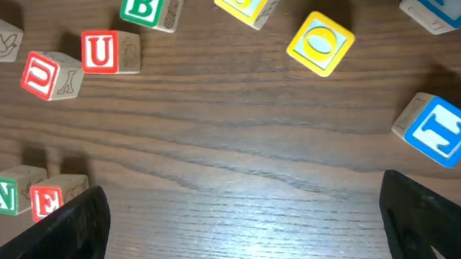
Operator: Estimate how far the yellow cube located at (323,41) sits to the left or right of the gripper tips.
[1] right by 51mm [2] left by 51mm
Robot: 1
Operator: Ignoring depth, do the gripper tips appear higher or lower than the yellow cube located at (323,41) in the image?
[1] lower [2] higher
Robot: 1
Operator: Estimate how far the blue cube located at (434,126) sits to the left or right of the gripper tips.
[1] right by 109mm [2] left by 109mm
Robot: 1
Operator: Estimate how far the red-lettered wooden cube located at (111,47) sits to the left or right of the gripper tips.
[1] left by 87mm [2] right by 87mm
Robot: 1
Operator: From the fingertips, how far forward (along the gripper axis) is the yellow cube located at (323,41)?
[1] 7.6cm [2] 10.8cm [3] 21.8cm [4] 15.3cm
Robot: 2
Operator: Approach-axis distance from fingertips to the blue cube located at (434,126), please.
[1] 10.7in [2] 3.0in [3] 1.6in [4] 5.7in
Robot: 2
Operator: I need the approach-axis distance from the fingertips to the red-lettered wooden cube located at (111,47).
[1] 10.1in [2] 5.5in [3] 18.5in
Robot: 2
